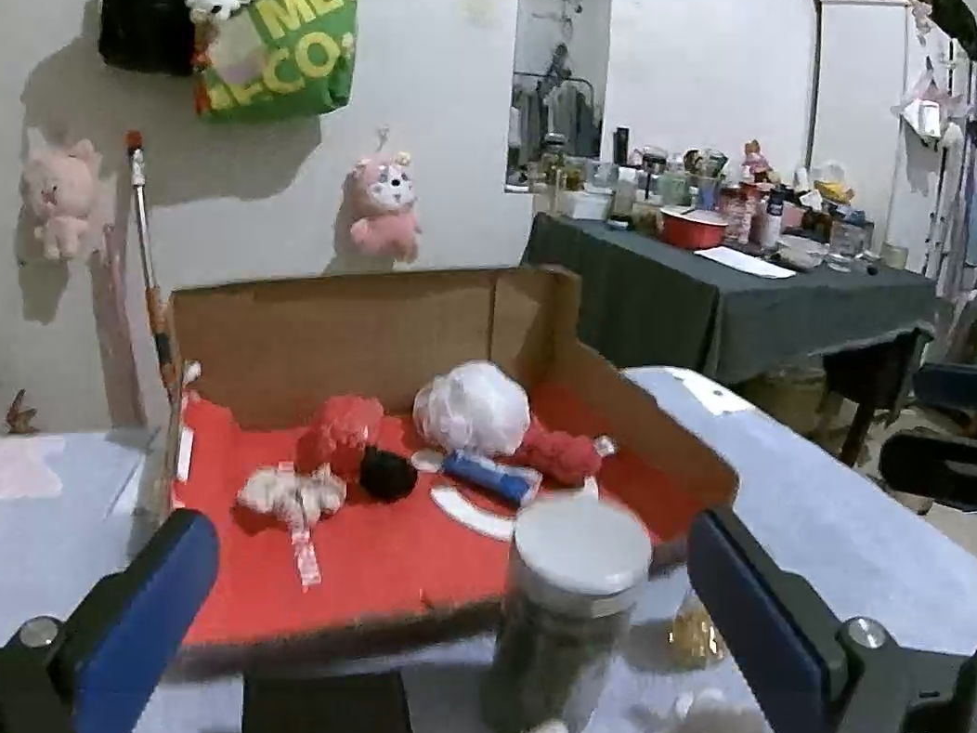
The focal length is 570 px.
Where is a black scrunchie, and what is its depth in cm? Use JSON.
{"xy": [385, 477], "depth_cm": 39.2}
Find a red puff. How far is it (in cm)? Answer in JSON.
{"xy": [562, 453], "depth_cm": 43.1}
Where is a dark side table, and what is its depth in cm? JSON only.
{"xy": [729, 300], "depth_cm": 92.1}
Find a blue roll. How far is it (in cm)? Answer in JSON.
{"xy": [488, 474], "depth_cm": 42.2}
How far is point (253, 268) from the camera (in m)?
1.270
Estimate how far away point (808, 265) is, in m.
1.177
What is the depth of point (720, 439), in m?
0.513
